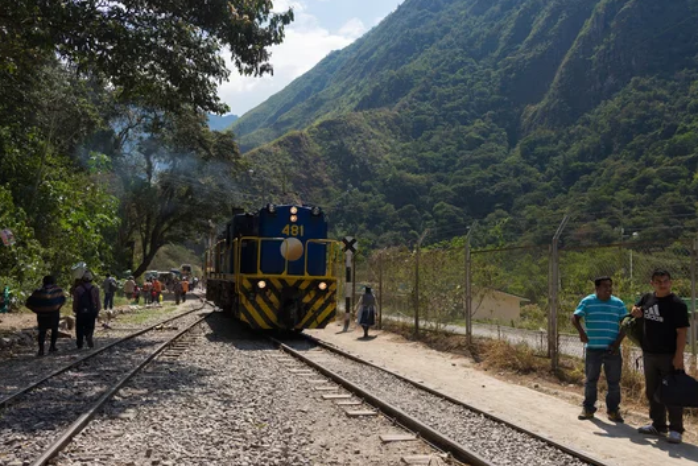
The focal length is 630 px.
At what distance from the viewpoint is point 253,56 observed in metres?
13.3

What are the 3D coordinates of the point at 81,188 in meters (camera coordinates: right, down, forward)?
(-12.31, -2.06, 29.20)

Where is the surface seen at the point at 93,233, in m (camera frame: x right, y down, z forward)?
(-11.34, 0.00, 28.12)

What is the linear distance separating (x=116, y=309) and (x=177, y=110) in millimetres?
12401

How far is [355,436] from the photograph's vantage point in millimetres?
6243

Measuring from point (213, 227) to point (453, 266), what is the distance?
32.0 m

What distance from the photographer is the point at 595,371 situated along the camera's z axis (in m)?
7.24

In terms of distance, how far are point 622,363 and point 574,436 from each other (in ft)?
5.53

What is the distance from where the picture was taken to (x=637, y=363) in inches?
328

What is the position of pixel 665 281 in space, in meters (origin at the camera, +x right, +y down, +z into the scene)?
(3.15, 0.49, 6.28)

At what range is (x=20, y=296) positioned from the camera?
19974mm

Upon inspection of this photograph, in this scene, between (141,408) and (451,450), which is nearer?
(451,450)

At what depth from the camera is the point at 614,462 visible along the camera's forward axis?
542 cm

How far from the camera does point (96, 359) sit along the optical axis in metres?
11.5

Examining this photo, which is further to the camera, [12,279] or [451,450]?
[12,279]

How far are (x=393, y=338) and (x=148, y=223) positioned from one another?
32.2 m

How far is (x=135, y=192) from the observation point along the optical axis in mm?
42573

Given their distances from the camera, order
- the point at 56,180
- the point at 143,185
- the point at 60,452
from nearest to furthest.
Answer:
1. the point at 60,452
2. the point at 56,180
3. the point at 143,185

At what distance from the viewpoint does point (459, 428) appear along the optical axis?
6538 millimetres

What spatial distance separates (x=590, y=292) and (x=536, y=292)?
196 cm

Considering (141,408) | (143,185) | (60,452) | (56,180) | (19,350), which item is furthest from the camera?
(143,185)

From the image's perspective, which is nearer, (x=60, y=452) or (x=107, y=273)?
(x=60, y=452)

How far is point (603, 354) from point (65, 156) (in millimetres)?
27756
